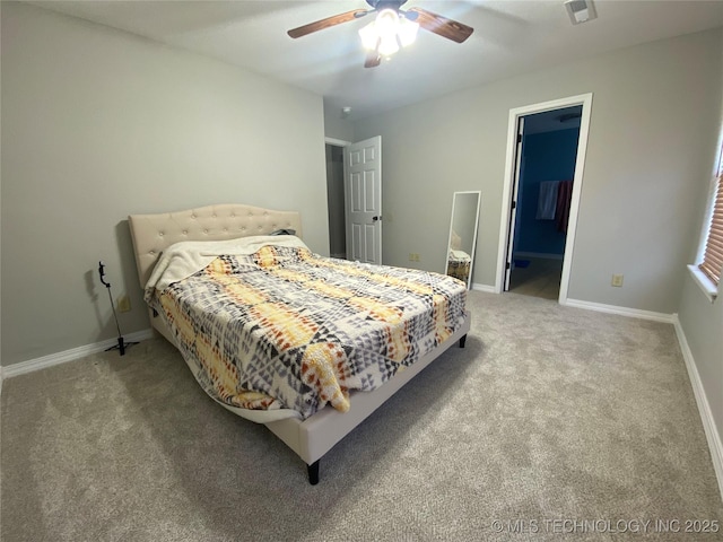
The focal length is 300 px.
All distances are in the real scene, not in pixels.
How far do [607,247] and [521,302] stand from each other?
92 centimetres

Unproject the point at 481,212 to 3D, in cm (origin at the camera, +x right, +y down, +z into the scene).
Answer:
(145, -70, 358)

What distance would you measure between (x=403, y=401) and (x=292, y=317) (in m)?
0.81

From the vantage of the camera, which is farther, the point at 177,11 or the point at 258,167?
the point at 258,167

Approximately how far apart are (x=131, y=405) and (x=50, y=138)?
188 cm

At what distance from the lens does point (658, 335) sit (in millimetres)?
2389

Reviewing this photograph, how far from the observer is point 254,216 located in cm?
303

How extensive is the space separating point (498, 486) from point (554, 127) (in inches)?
230

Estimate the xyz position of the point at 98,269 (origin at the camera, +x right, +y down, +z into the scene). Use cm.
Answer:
(-199, -1, 226)

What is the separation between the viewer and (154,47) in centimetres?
236

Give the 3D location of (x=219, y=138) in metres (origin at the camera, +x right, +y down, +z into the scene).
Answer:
(-1.33, -1.24, 2.79)

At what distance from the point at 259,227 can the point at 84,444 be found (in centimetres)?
211

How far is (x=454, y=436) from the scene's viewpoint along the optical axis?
1.42 m

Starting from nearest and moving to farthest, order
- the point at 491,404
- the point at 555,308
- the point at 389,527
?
the point at 389,527, the point at 491,404, the point at 555,308

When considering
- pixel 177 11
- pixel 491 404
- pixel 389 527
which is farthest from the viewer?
pixel 177 11

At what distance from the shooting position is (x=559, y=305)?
3.12m

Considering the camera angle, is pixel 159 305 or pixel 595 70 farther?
pixel 595 70

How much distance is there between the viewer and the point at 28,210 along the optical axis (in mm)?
1985

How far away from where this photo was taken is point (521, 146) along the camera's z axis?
337 cm

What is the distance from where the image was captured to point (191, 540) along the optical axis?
3.26 feet

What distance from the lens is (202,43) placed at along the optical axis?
7.90ft

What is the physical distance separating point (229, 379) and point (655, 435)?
2005 mm

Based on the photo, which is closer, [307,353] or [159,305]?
[307,353]
